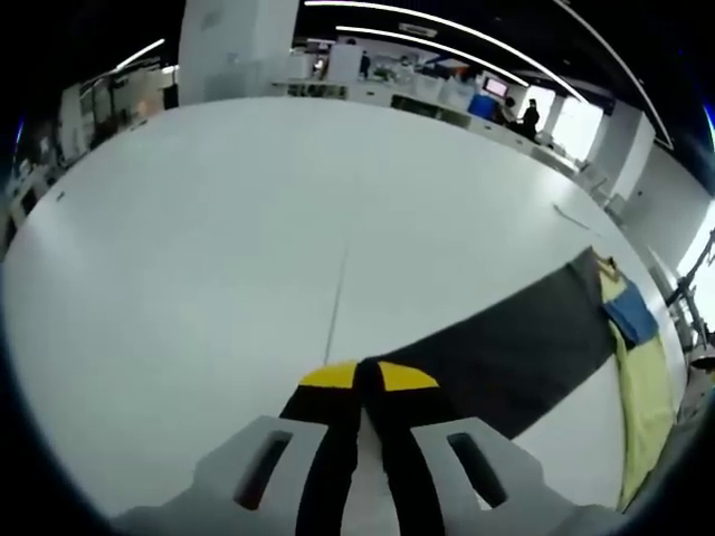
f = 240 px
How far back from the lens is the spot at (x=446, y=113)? Approximately 244.1 centimetres.
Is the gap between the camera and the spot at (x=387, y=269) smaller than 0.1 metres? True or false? False
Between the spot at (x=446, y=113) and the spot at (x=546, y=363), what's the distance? Roughly 314.4 centimetres in a straight line.
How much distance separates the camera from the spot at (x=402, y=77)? Looks like 436.6 centimetres.
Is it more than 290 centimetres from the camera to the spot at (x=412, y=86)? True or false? False
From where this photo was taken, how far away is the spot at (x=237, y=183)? I'd say 23.6 centimetres.
